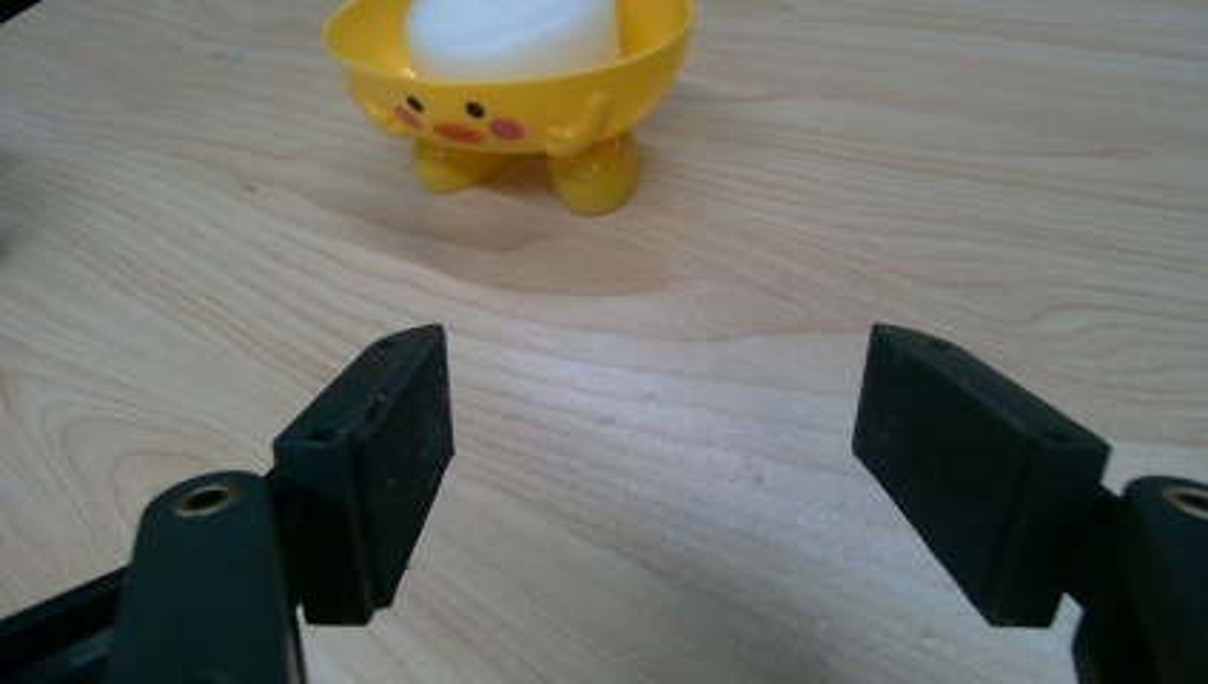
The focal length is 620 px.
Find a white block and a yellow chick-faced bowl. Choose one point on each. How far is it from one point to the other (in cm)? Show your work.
White block: pixel (477, 38), depth ~ 17.4 cm
Yellow chick-faced bowl: pixel (565, 115), depth ~ 17.5 cm
Gap in the image plane ~ 3.3 cm
Depth gap = 17.5 - 17.4 = 0.1 cm
Total distance = sqrt(gap in the image plane**2 + depth gap**2) = sqrt(3.3**2 + 0.1**2) = 3.3 cm
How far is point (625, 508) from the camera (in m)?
0.152
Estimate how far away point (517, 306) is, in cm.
19.6
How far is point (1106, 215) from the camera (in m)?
0.179
